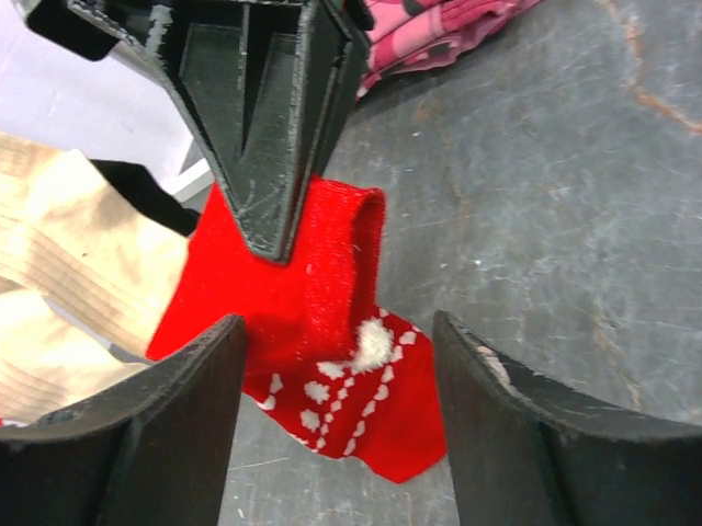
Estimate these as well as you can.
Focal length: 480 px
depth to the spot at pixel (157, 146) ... 70 centimetres
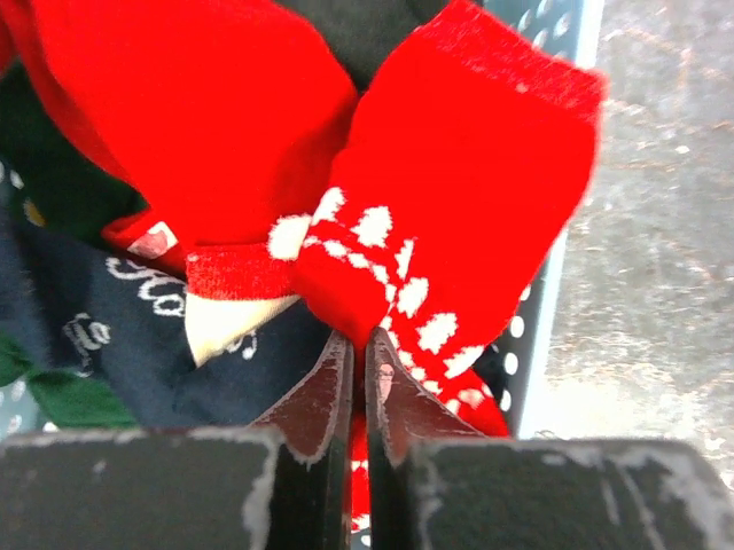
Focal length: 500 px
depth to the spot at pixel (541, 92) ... 16 centimetres
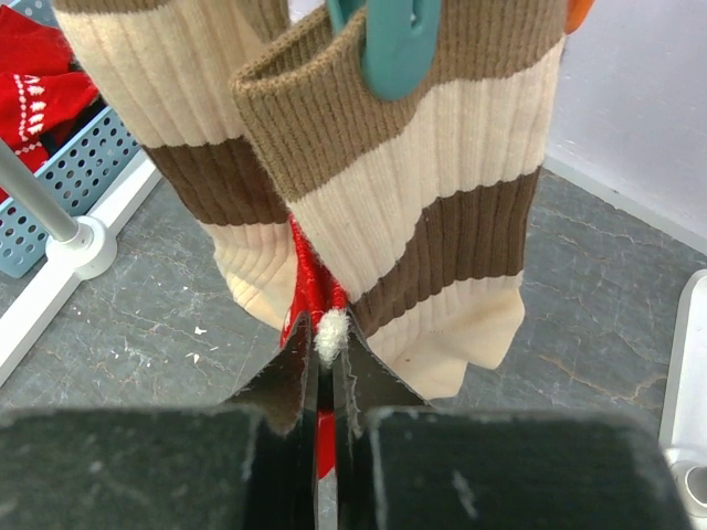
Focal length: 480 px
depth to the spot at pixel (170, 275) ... 45 centimetres
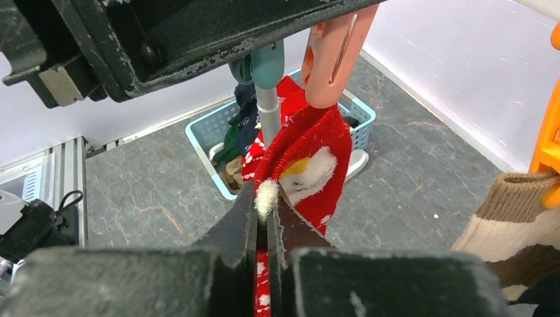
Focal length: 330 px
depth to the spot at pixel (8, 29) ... 7 centimetres
